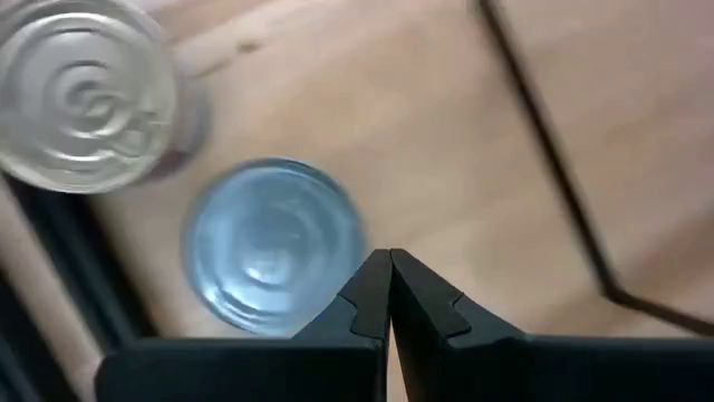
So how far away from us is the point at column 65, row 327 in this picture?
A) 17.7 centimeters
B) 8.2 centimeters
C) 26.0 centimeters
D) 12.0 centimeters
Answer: A) 17.7 centimeters
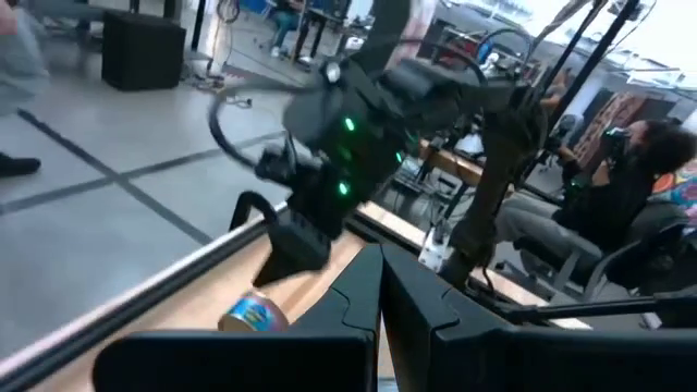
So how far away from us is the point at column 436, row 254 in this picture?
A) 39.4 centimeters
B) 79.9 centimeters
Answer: B) 79.9 centimeters
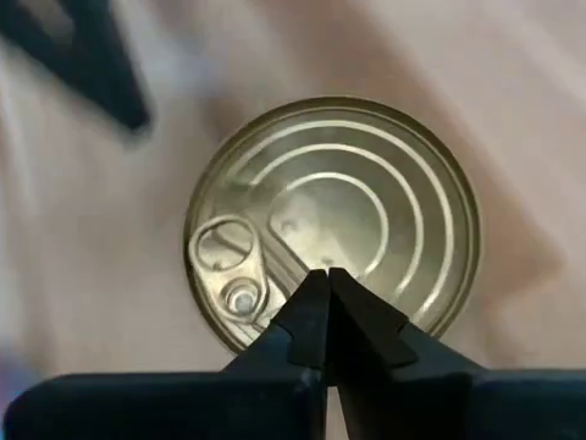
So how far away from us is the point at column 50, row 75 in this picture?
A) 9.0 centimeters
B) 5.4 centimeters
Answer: A) 9.0 centimeters
